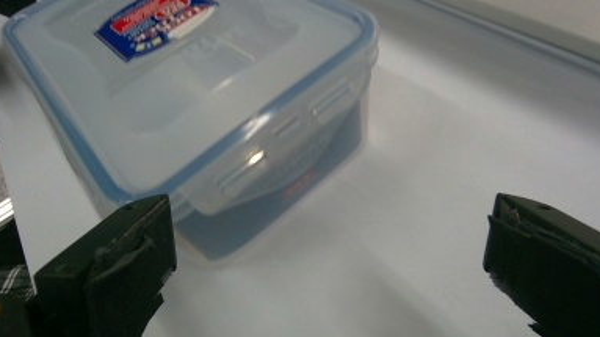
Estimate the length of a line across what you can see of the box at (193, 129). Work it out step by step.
Physical size ≈ 14.8 cm
Edge pixels: (55, 129), (362, 129)
Size in pixels = 362 - 55 = 307 px
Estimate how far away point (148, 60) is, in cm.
14.8
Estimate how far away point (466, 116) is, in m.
0.188
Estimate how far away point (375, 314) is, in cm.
14.0
